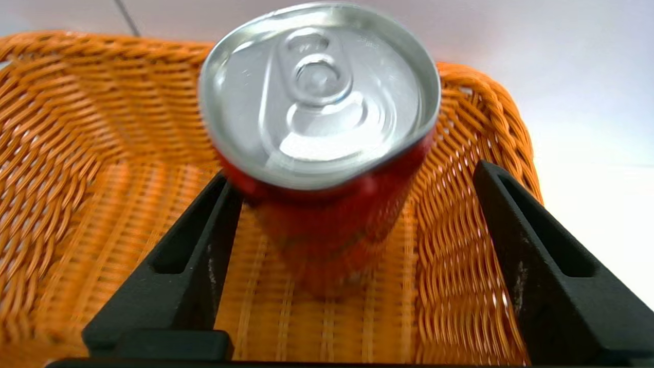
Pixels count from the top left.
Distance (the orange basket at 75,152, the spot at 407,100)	23.1 cm.
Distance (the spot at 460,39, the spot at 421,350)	16.7 cm.
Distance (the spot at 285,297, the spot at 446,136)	13.4 cm.
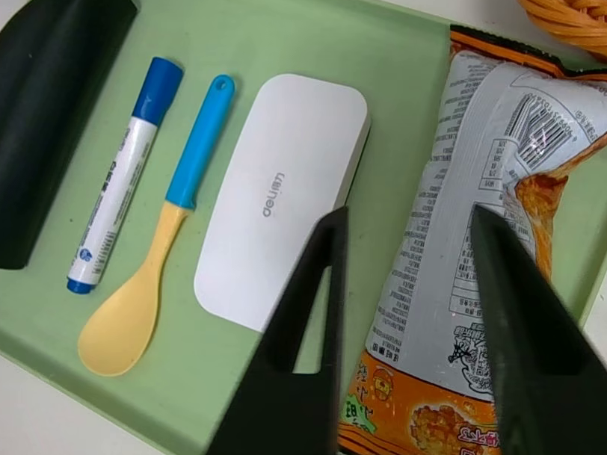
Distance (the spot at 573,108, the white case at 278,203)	13.7 cm.
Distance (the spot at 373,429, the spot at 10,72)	28.7 cm.
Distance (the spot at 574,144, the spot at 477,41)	6.5 cm.
